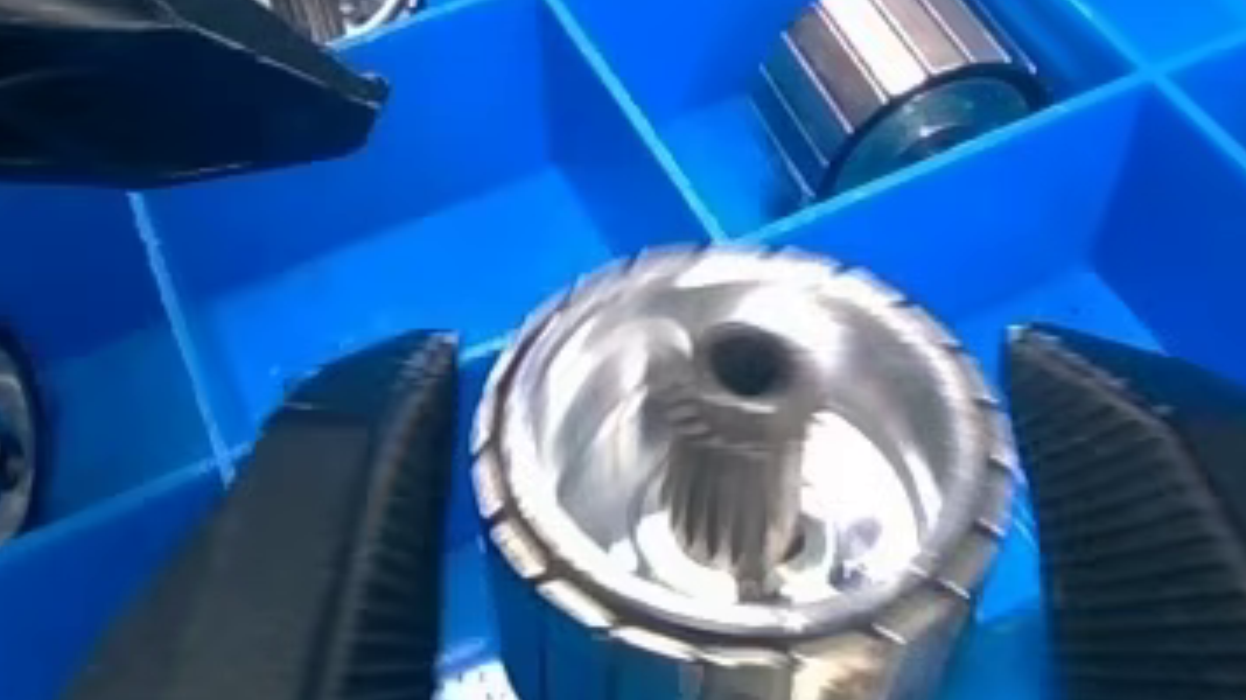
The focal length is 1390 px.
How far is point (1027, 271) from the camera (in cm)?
16.7
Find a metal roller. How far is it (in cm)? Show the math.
Location: (743, 460)
Edge pixels: (478, 432), (967, 622)
Size in pixels = √((967 − 478)² + (622 − 432)²) = 525 px
Actual size ≈ 3.4 cm
Depth = focal length × actual size ÷ size in pixels = 1390 × 3.4 ÷ 525 = 9.0 cm
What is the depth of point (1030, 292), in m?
0.170
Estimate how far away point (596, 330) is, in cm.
9.9
